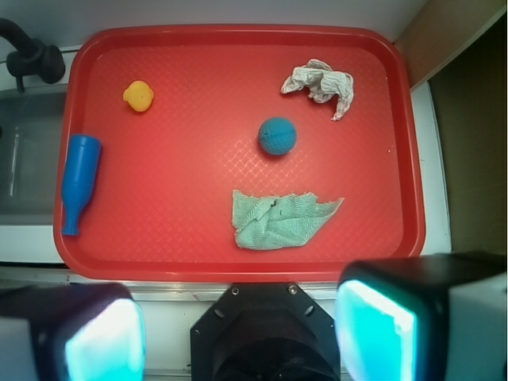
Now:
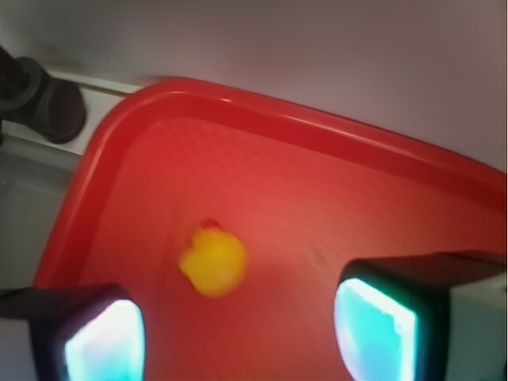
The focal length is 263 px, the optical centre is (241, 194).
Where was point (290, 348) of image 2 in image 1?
[187, 129]
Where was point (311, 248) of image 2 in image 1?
[186, 86]
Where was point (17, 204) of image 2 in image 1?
[41, 116]
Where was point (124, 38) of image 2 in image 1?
[76, 18]
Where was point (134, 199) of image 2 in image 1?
[99, 90]
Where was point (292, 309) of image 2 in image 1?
[183, 113]
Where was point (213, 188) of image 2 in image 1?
[135, 75]
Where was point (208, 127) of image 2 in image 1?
[126, 50]
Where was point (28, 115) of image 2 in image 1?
[39, 64]
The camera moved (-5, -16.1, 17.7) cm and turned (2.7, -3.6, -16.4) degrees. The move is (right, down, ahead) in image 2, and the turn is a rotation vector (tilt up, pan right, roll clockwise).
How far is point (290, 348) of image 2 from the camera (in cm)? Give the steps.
In image 1: (187, 129)
Lens distortion: small
With the camera's turn undone = (187, 129) rotated by (-2.7, 3.6, 16.4) degrees = (223, 132)
Disparity in y = 132 - 348 = -216 px
Pixels from centre = 132 - 194 = -62 px
Depth = (focal length · move down - pixels from centre · move ahead) / disparity = (263 · (-16.1) - (-62) · 17.7) / (-216) = (-4234.3 - (-1097.4)) / (-216) = -3136.9 / (-216) = 14.5 cm
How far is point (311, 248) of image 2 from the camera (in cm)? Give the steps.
In image 1: (186, 86)
Lens distortion: small
With the camera's turn undone = (186, 86) rotated by (-2.7, 3.6, 16.4) degrees = (234, 92)
Disparity in y = 92 - 248 = -156 px
Pixels from centre = 92 - 194 = -102 px
Depth = (focal length · move down - pixels from centre · move ahead) / disparity = (263 · (-16.1) - (-102) · 17.7) / (-156) = (-4234.3 - (-1805.4)) / (-156) = -2428.9 / (-156) = 15.6 cm
